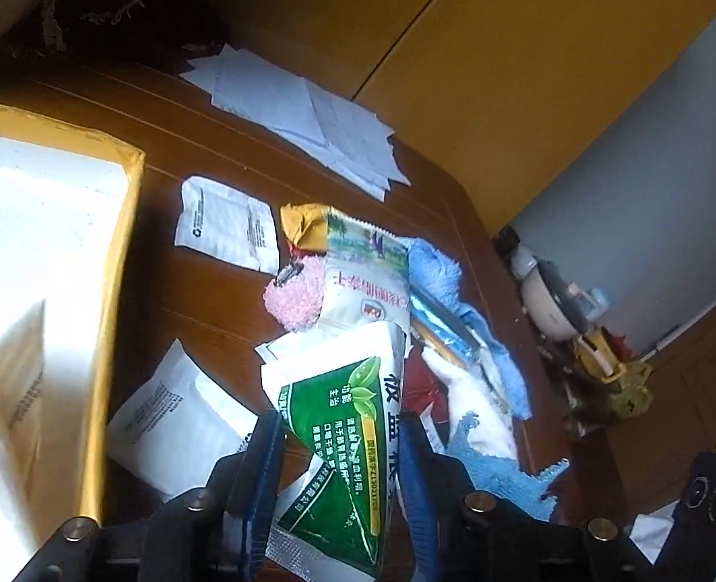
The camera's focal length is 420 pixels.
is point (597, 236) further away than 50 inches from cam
yes
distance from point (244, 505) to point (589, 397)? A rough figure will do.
76 inches or so.
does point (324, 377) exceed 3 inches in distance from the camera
yes
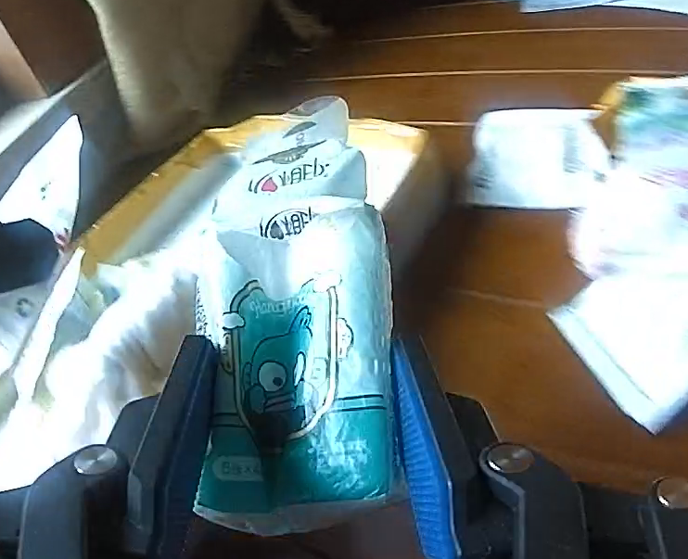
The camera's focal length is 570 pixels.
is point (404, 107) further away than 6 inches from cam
yes
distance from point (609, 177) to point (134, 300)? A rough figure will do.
8 inches or so.
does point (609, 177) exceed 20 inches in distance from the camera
no
